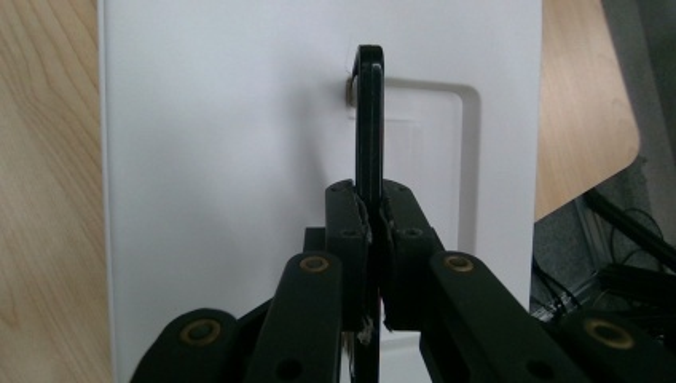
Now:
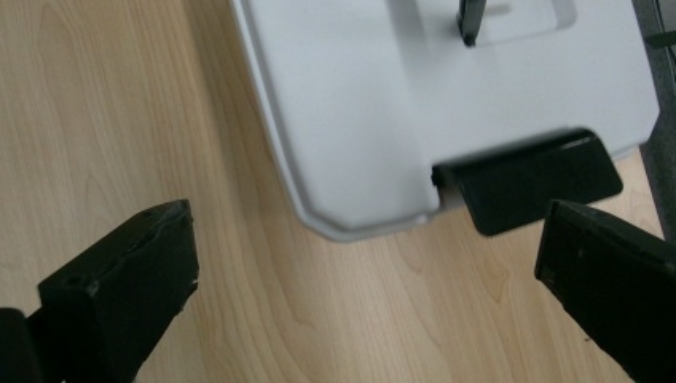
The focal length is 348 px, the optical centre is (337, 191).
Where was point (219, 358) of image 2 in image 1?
[47, 113]
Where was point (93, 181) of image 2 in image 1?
out of view
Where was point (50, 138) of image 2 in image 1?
out of view
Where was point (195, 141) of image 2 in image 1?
out of view
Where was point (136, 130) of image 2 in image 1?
out of view
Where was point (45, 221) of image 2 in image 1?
out of view
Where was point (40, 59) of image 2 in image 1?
out of view
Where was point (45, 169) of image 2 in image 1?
out of view
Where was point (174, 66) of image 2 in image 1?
out of view
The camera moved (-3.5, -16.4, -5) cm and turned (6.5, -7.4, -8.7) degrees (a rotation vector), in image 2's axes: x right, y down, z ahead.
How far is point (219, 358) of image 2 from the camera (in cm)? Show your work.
In image 1: (47, 113)
Lens distortion: small
Without the rotation = (47, 113) rotated by (-6.5, 7.4, 8.7) degrees = (132, 124)
Shift in y = 124 - 358 = -234 px
Pixels from centre = 124 - 191 = -67 px
Depth = (focal length * move down - pixels from centre * move ahead) / shift = (348 * (-16.4) - (-67) * (-5)) / (-234) = (-5707.2 - 335) / (-234) = -6042.2 / (-234) = 25.8 cm
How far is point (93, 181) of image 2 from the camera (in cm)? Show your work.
In image 1: out of view, so can't triangulate
Depth: about 24.8 cm
